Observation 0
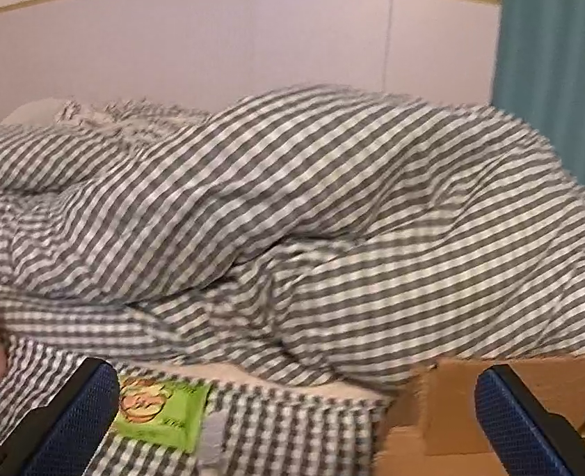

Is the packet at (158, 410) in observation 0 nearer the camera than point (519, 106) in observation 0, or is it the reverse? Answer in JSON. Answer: {"estimate": "packet at (158, 410) in observation 0"}
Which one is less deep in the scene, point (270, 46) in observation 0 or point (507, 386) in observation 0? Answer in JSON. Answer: {"estimate": "point (507, 386) in observation 0"}
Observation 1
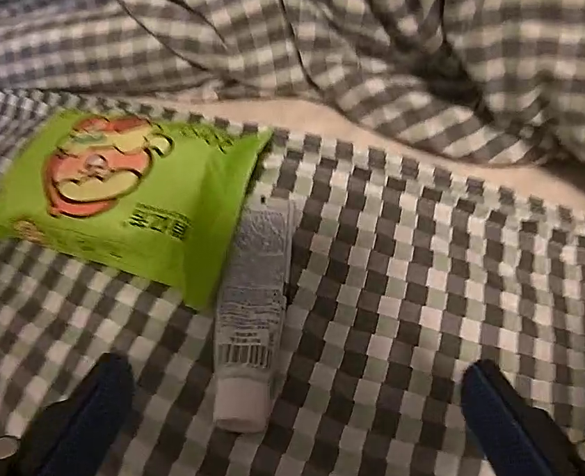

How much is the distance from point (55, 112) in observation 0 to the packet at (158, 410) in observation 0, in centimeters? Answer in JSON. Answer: {"estimate_cm": 93.2}
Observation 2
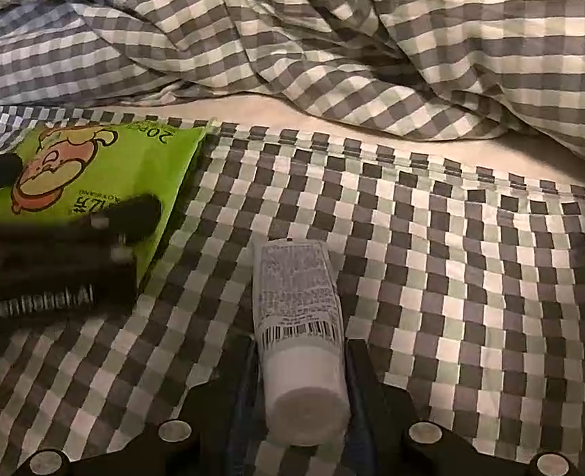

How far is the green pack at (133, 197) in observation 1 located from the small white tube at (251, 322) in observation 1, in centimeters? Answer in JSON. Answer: {"estimate_cm": 7.2}
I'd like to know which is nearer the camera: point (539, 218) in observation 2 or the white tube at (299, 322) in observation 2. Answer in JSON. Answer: {"estimate": "white tube at (299, 322) in observation 2"}
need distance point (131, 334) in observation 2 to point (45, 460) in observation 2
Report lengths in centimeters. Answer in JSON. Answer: {"estimate_cm": 11.3}
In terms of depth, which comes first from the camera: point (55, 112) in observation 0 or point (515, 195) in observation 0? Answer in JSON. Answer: {"estimate": "point (515, 195) in observation 0"}
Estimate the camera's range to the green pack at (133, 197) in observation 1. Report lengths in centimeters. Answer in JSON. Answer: {"estimate_cm": 17.3}
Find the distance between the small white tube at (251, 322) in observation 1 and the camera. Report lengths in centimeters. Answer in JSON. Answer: {"estimate_cm": 16.8}
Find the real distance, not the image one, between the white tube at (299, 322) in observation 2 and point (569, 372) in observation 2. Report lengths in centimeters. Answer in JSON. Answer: {"estimate_cm": 11.8}
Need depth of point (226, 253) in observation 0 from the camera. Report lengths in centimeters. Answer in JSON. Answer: {"estimate_cm": 48.2}
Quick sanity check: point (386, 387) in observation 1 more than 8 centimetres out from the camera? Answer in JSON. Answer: {"estimate": true}
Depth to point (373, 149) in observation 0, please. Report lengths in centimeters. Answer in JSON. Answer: {"estimate_cm": 46.4}
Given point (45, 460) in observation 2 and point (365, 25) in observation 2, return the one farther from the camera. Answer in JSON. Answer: {"estimate": "point (365, 25) in observation 2"}
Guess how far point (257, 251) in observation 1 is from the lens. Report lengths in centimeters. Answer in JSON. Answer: {"estimate_cm": 19.5}
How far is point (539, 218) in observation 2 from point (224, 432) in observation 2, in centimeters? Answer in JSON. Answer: {"estimate_cm": 19.0}
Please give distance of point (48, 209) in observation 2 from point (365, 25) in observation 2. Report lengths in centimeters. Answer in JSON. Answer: {"estimate_cm": 19.1}
